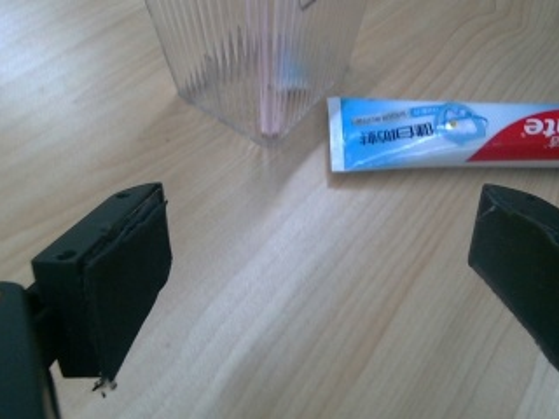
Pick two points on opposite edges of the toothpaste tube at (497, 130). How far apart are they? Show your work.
Actual span ≈ 3.6 cm
Endpoints: (497, 103), (497, 164)
Apparent span = 164 - 103 = 61 px
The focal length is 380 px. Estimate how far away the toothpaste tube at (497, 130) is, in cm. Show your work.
Depth = focal length × actual span / apparent span = 380 × 3.6 / 61 = 22.4 cm
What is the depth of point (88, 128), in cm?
23.3
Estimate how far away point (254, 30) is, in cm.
16.3
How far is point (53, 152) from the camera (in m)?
0.223
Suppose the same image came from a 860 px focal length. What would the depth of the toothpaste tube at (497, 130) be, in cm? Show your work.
Depth = focal length × actual span / apparent span = 860 × 3.6 / 61 = 50.8 cm
